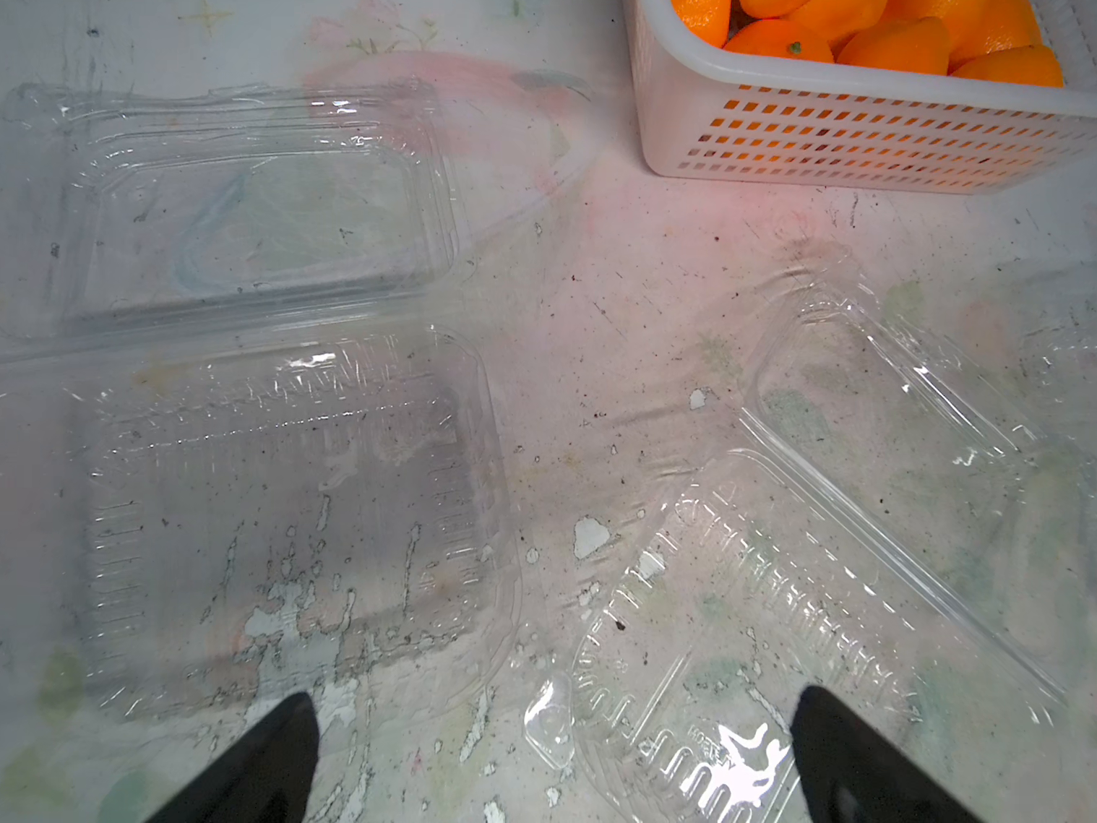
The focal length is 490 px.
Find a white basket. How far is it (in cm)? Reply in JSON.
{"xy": [738, 116], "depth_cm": 24.9}
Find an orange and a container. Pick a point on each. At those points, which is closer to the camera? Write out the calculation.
Orange: at (906, 44), depth: about 27.9 cm
Container: at (203, 505), depth: about 23.2 cm
Comparison: 23.2 < 27.9
Answer: container
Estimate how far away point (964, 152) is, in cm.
28.9
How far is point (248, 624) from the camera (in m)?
0.22
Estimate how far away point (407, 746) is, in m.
0.22
